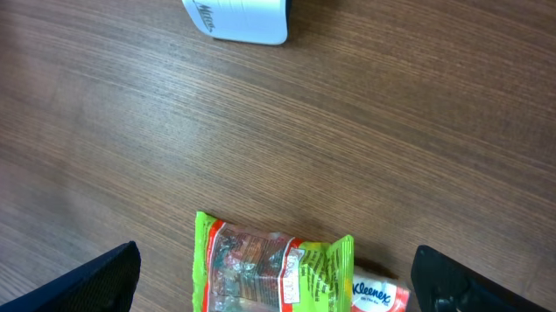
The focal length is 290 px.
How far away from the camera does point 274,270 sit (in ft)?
0.706

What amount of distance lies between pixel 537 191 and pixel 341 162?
15.6cm

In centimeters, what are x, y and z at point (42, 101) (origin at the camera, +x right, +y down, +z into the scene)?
(-25.8, -5.9, 30.5)

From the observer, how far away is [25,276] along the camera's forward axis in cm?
29.6

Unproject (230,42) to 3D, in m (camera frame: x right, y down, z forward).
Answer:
(-0.046, -0.111, 0.276)

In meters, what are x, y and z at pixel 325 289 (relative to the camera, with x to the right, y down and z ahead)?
(0.033, 0.092, 0.195)

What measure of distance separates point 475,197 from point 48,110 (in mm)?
427

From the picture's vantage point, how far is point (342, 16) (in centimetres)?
26.1

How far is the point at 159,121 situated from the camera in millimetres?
283

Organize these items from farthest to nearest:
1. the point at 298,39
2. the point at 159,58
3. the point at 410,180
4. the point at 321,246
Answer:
1. the point at 159,58
2. the point at 298,39
3. the point at 410,180
4. the point at 321,246

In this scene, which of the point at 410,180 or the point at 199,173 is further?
the point at 199,173

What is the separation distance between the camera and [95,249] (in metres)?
0.285

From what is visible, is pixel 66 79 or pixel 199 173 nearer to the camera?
pixel 199 173

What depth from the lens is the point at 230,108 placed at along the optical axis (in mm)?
272

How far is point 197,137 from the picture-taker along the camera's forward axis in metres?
0.275

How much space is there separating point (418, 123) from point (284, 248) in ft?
0.512

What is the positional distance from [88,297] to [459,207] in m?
0.260

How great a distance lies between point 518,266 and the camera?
0.228 meters

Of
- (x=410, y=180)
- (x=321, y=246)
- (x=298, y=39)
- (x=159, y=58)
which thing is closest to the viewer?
(x=321, y=246)

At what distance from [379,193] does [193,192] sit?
0.561 ft

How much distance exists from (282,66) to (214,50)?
71mm

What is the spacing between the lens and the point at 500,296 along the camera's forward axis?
0.062m
